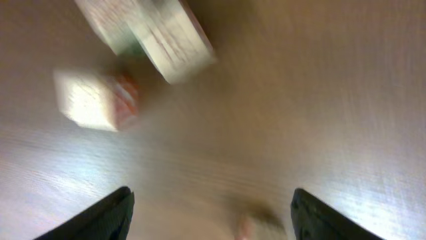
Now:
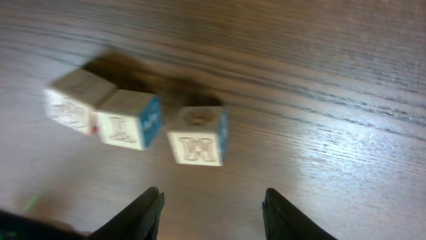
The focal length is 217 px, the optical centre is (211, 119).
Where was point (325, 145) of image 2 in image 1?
out of view
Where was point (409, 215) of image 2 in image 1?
out of view
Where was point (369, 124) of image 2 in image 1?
out of view
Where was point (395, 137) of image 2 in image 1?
out of view
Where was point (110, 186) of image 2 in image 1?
out of view
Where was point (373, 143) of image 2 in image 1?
out of view
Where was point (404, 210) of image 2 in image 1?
out of view
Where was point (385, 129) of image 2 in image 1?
out of view
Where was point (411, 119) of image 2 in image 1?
out of view
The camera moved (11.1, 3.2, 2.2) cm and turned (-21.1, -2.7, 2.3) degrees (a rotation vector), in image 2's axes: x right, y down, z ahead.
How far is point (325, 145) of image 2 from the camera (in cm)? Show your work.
Match in image 1: out of view, so can't triangulate
Depth ≈ 15.0 cm
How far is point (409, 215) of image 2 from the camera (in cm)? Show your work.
Match in image 1: out of view, so can't triangulate
Depth ≈ 17.1 cm
